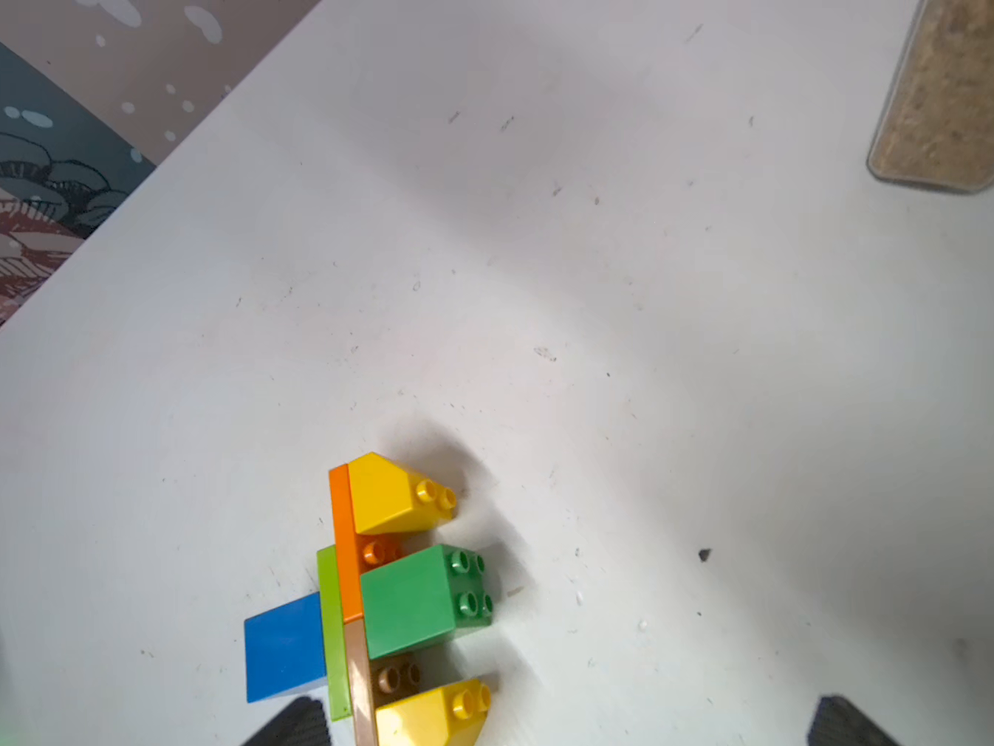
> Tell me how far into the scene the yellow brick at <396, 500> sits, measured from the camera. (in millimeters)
207 mm
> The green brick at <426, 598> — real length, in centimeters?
4.7 cm
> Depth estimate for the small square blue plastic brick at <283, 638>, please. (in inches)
8.2 in
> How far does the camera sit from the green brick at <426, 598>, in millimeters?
192 mm
